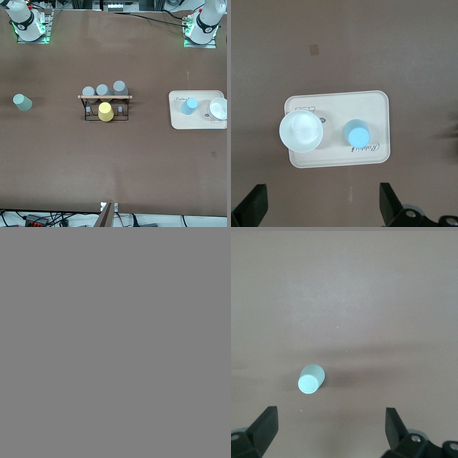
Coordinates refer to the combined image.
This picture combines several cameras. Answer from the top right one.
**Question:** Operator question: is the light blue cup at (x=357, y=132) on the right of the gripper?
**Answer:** Yep

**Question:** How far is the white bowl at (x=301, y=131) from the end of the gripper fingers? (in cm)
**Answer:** 40.2

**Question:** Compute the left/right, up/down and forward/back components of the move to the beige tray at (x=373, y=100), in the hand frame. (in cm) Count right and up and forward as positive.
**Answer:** 12.1, 6.9, 40.2

